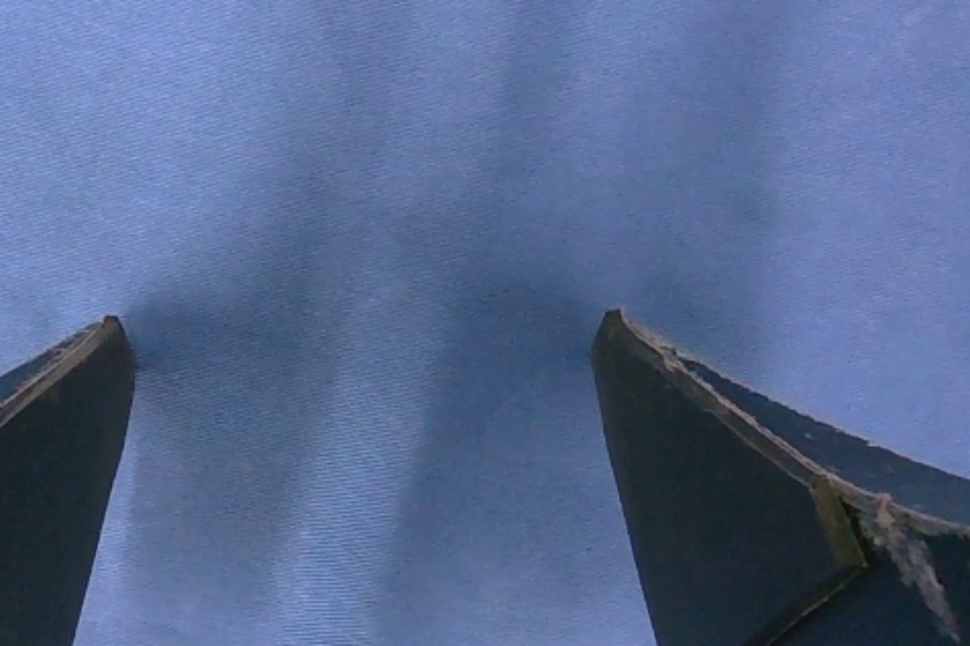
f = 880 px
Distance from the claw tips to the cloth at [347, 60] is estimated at 49 millimetres.
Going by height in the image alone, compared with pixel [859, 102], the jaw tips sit lower.
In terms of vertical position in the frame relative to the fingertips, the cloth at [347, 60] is further up.
